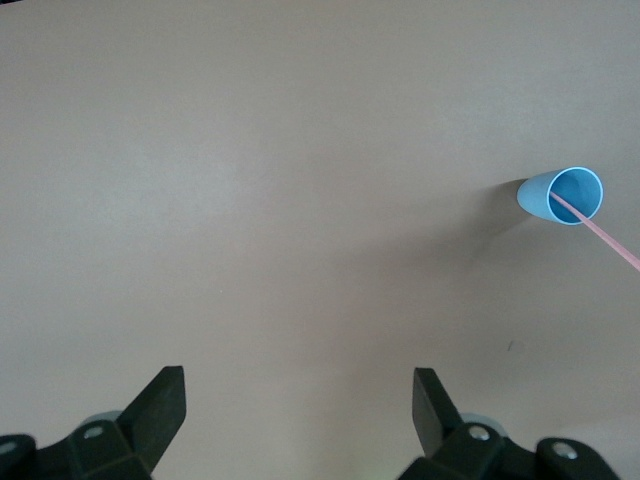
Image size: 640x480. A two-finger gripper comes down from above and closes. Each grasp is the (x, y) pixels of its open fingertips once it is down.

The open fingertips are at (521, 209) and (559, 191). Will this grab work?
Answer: Yes

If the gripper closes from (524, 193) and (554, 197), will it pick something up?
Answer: Yes

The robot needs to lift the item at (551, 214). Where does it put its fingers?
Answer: [[537, 225], [547, 163]]

